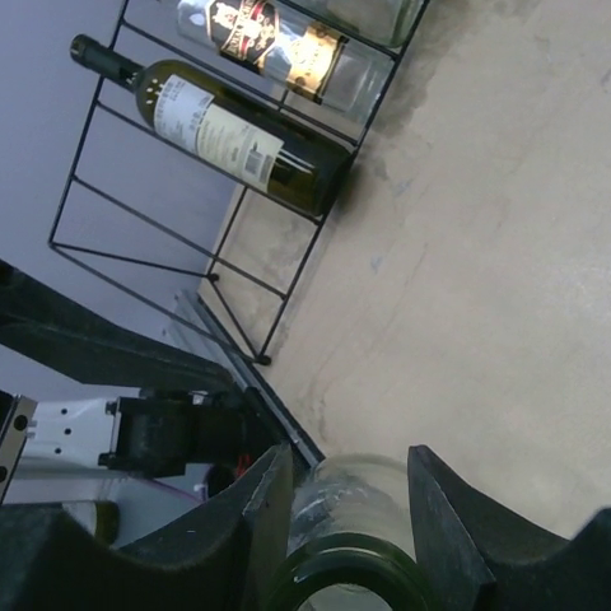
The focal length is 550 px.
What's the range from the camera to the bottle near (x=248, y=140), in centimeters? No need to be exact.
Approximately 50 centimeters.
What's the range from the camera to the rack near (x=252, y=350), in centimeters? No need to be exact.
Approximately 63 centimeters.
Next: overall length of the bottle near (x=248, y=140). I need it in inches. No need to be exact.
Roughly 12 inches at its longest.
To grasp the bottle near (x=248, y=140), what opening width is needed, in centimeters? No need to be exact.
Around 7 centimeters, I'd say.
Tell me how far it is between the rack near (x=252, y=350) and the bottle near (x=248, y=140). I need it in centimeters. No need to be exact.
24 centimeters
